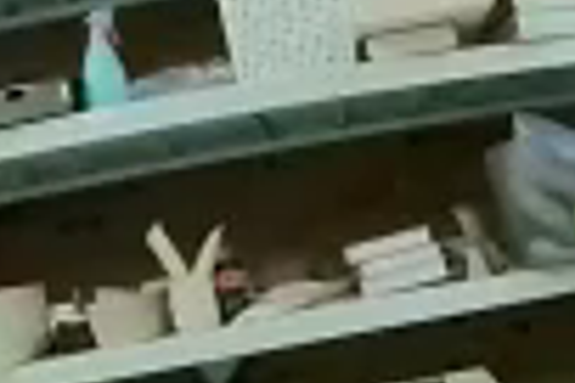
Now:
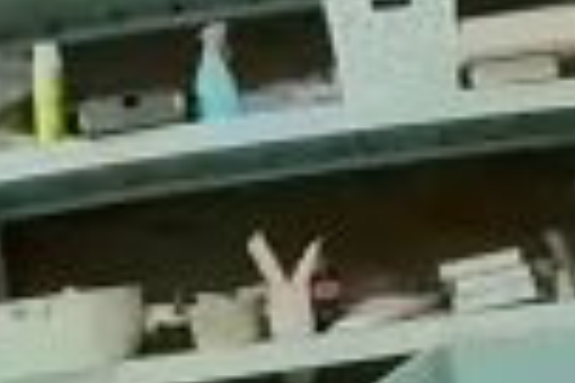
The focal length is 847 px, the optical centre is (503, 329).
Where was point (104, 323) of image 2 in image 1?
[1, 326]
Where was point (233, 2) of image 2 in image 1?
out of view
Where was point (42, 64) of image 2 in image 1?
out of view
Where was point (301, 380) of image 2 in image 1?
[219, 373]
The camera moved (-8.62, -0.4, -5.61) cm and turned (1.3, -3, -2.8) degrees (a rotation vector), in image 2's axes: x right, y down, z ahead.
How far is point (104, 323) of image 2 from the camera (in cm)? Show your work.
Same point in image 1: (1, 326)
Lens distortion: too large to triangulate
Estimated depth ≈ 155.8 cm
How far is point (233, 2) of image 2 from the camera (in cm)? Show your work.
Same point in image 1: out of view, so can't triangulate
Estimated depth ≈ 206.4 cm
